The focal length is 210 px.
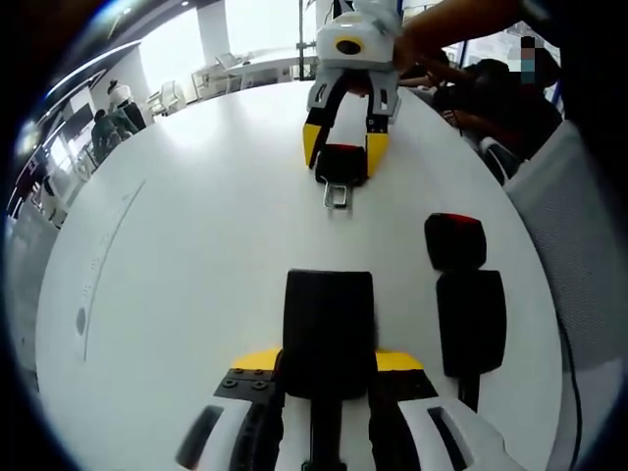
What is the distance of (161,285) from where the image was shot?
0.15m

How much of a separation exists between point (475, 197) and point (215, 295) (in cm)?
29.1

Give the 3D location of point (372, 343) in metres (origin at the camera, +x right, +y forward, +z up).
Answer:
(0.025, 0.096, -0.048)

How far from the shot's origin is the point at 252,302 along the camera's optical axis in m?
0.14

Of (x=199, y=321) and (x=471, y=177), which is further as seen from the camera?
(x=471, y=177)

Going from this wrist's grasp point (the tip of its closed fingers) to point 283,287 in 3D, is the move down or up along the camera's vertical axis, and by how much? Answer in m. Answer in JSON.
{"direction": "up", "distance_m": 0.031}

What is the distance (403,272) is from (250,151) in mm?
235

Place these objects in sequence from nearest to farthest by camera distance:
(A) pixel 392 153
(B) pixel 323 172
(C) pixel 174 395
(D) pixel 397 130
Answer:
(C) pixel 174 395
(B) pixel 323 172
(A) pixel 392 153
(D) pixel 397 130

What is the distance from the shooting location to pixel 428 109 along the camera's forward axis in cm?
35.6

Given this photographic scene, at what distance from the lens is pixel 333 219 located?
17.8 cm

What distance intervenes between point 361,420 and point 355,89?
338 mm

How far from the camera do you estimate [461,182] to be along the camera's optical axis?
0.692 ft

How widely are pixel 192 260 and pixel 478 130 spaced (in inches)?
37.71

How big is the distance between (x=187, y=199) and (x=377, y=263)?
0.706 ft

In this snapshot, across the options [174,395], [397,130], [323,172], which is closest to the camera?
[174,395]

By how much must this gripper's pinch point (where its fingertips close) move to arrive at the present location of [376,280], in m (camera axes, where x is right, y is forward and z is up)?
(0.036, 0.033, 0.036)

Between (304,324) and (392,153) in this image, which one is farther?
(392,153)

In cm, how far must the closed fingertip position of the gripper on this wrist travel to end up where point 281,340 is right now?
3.3

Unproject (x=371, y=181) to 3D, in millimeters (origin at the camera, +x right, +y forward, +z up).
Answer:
(51, 204, 71)

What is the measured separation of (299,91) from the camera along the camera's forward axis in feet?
1.30

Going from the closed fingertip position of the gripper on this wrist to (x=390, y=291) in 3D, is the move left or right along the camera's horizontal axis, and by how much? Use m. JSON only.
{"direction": "right", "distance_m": 0.046}

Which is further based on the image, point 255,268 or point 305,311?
point 255,268

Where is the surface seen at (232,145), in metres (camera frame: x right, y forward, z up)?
(-0.132, 0.257, 0.152)

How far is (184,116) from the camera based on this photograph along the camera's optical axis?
40.5 centimetres

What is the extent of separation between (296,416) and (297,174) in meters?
0.22

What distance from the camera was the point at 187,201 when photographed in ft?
0.65

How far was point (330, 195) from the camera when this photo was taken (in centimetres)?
19.0
